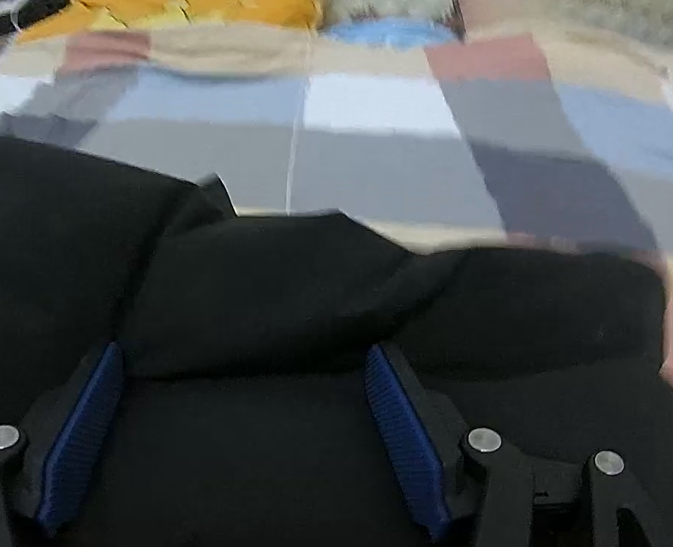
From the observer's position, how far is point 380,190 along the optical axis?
1.362 ft

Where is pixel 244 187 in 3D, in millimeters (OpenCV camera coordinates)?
(-83, -78, 411)

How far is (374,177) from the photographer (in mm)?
431

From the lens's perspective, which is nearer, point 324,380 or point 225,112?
point 324,380

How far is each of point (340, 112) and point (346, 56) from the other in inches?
7.51

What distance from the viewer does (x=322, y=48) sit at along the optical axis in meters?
0.670

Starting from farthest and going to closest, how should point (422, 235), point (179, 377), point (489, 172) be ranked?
point (489, 172) → point (422, 235) → point (179, 377)

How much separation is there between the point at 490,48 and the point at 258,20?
38.0 cm

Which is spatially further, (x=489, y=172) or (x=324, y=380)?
(x=489, y=172)

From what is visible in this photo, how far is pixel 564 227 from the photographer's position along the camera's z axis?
1.274 ft

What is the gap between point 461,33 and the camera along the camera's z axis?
750 millimetres

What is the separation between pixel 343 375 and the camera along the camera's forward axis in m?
0.132

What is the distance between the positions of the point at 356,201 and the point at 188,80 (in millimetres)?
369

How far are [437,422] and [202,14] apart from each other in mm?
783

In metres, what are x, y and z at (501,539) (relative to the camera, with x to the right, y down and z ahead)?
(0.027, 0.041, 0.059)

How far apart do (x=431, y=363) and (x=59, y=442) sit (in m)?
0.103

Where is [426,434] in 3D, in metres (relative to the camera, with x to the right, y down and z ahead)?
(0.019, 0.032, 0.087)

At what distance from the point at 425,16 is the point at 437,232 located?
0.701 meters

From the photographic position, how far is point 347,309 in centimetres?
13.1

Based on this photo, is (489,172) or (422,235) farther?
(489,172)

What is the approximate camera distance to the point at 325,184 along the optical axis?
42.0cm

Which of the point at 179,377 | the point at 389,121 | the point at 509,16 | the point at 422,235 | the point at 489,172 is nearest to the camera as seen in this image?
the point at 179,377

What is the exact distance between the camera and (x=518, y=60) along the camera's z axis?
60.2 cm
